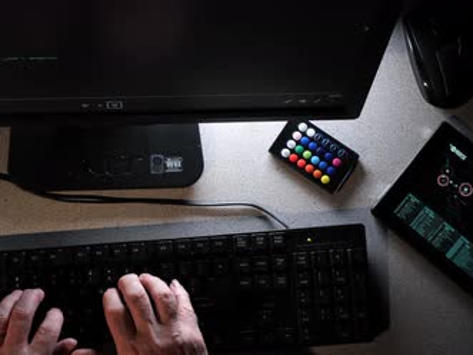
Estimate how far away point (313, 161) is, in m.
0.942
